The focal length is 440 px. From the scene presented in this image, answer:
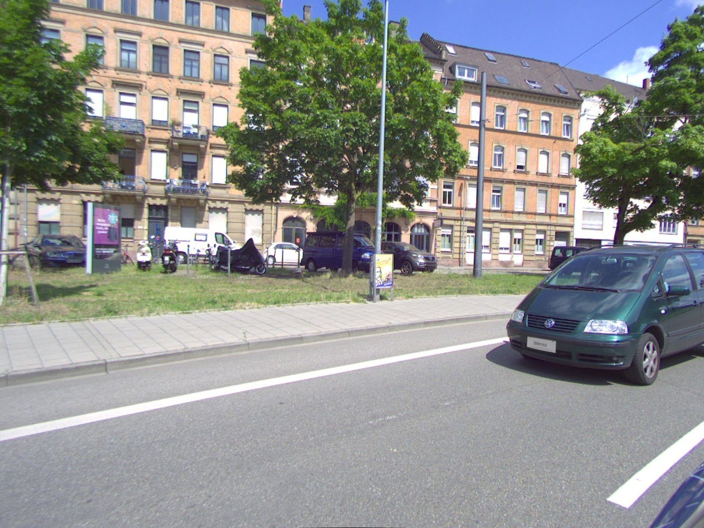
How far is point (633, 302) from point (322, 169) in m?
12.7

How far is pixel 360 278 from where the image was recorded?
661 inches

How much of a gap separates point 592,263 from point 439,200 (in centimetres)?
2878

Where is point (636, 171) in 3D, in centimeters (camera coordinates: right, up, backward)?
(1214, 379, -1856)

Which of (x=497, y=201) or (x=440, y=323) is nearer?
(x=440, y=323)

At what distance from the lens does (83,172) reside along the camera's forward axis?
15.7 meters

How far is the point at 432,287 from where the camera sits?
49.9 feet

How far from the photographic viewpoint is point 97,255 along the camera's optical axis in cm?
1479

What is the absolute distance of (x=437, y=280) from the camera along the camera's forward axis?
17548 millimetres

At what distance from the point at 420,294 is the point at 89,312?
8568mm

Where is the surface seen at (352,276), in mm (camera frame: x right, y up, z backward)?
(10, -490, -17138)

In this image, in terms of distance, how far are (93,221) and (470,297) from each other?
12.5 m

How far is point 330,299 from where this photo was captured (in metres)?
11.3

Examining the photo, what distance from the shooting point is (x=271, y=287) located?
13756 millimetres

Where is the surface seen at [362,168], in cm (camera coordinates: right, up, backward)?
(43, 389, -1846)

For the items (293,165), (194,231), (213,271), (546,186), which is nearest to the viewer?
(293,165)

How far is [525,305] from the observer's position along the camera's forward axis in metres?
6.36

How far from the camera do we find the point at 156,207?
34.2m

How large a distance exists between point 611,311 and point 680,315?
1157mm

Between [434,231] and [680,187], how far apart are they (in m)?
17.1

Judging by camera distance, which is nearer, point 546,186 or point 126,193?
point 126,193

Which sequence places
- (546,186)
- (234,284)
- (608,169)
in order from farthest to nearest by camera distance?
(546,186) > (608,169) > (234,284)

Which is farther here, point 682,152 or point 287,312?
point 682,152
